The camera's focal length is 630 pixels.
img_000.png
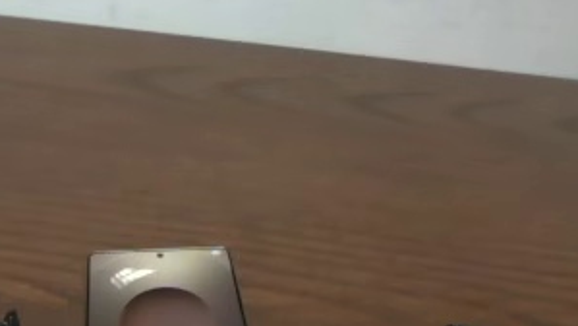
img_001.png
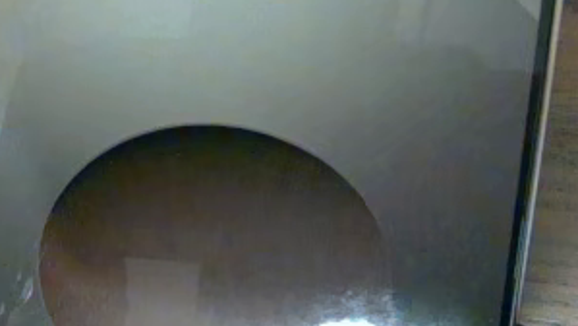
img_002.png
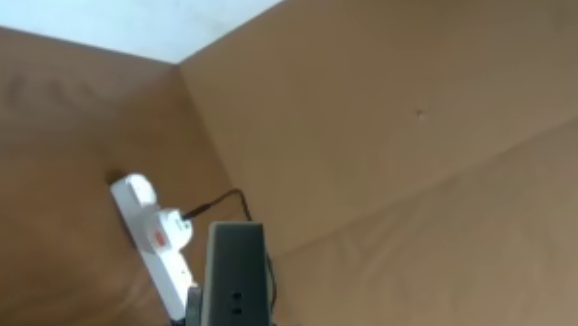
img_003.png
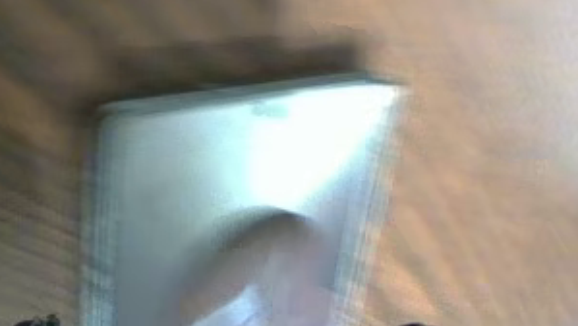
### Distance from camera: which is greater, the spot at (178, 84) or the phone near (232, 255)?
phone near (232, 255)

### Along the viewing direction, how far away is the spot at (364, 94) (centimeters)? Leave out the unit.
16.6

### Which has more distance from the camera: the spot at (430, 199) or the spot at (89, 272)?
spot at (430, 199)

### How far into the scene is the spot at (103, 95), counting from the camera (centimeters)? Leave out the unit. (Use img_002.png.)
87.1

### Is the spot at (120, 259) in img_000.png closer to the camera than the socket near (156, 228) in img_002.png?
Yes

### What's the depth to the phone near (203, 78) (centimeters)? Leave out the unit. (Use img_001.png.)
7.4

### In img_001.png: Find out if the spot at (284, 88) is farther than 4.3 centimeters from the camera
Yes

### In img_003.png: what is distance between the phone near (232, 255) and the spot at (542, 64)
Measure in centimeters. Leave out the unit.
15.8

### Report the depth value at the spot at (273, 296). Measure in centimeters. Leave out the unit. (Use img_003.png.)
17.2

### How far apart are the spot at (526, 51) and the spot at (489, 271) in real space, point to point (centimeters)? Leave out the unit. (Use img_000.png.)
35.7

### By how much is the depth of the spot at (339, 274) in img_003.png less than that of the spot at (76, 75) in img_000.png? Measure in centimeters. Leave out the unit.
30.2

